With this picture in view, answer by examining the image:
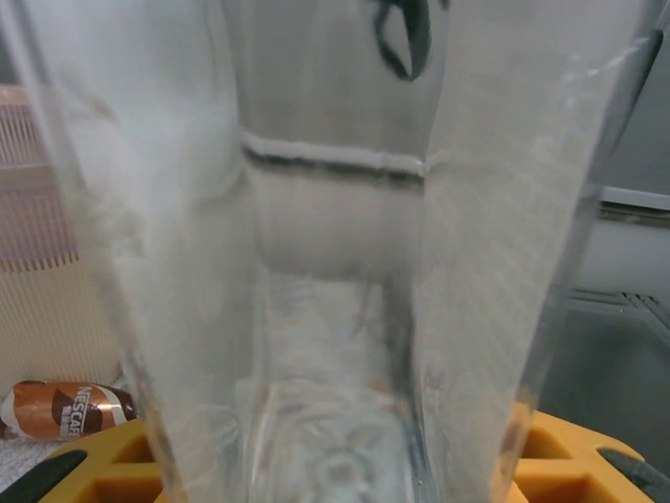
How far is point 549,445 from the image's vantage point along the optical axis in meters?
0.07

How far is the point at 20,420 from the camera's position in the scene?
40.2 centimetres

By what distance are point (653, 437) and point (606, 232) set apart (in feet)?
1.43

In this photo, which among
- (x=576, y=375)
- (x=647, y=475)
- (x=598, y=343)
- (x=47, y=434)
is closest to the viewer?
(x=647, y=475)

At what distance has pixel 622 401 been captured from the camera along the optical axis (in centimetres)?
59.4

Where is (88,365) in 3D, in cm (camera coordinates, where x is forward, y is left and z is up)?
(46.2, 27.4, -12.8)

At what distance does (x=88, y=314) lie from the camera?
431 millimetres

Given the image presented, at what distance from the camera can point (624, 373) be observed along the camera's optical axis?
0.65 meters

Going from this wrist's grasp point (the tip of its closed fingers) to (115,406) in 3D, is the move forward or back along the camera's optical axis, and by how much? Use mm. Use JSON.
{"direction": "forward", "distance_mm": 344}

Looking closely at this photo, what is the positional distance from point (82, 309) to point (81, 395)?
0.09m

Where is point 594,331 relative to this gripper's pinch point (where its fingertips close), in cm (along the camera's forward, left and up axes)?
(64.1, -47.2, -10.9)

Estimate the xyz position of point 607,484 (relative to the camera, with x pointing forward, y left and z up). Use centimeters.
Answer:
(5.4, -3.6, -3.1)

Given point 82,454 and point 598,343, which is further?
point 598,343

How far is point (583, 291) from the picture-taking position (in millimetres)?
844

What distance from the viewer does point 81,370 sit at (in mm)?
459

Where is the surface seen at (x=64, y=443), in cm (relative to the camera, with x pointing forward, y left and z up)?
(43.6, 28.4, -20.5)

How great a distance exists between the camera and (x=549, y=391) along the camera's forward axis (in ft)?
1.96

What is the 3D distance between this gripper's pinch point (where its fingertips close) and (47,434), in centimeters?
45.7

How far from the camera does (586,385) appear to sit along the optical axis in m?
0.61

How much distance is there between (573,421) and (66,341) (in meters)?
0.63

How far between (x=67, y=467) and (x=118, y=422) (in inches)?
17.66

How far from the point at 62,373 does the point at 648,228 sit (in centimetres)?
102.7

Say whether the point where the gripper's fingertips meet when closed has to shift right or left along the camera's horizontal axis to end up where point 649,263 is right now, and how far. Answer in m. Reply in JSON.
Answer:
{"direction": "right", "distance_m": 0.665}

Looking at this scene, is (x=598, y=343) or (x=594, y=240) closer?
(x=598, y=343)

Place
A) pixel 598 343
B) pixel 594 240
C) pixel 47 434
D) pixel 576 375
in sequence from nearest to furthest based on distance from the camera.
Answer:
pixel 47 434 → pixel 576 375 → pixel 598 343 → pixel 594 240

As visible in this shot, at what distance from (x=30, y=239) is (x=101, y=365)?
0.19 metres
